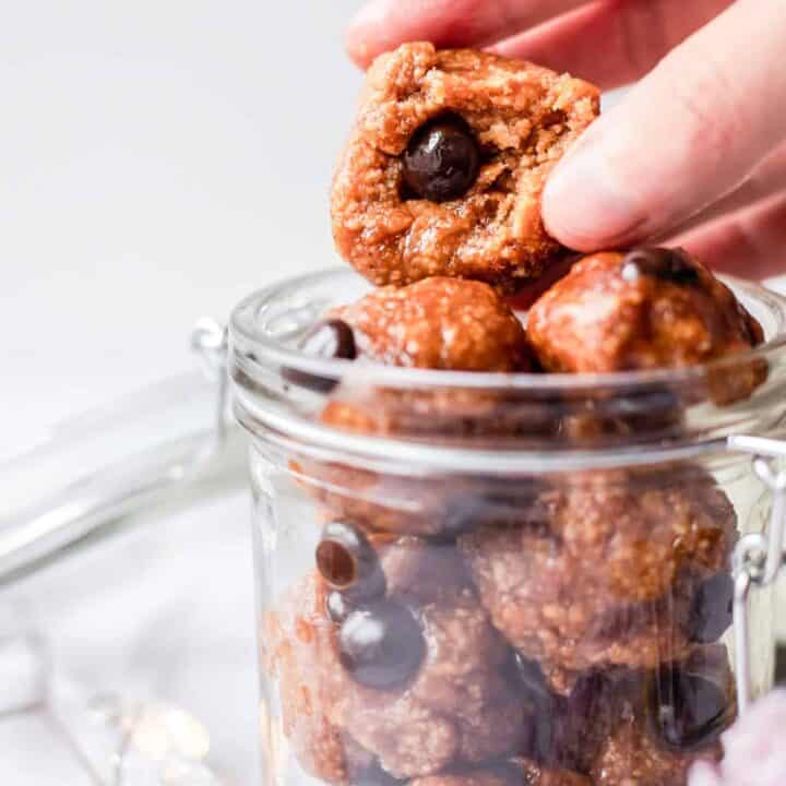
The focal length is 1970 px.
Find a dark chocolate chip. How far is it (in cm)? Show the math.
Position in the image: (441, 159)
Edge pixels: (428, 199), (456, 116)
Size in pixels = √((456 − 428)² + (199 − 116)²) = 88 px
Actual size ≈ 1.2 cm
Distance from the camera = focal length × actual size ÷ size in pixels = 1970 × 1.2 ÷ 88 = 26.9 cm
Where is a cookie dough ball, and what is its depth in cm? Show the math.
Position in the image: (608, 572)
Edge pixels: (484, 600), (735, 539)
Size in pixels = √((735 − 484)² + (600 − 539)²) = 258 px
Actual size ≈ 3.3 cm
Distance from the camera = focal length × actual size ÷ size in pixels = 1970 × 3.3 ÷ 258 = 25.2 cm
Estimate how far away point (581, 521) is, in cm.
24.9
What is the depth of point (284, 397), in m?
0.26
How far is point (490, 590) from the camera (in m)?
0.25
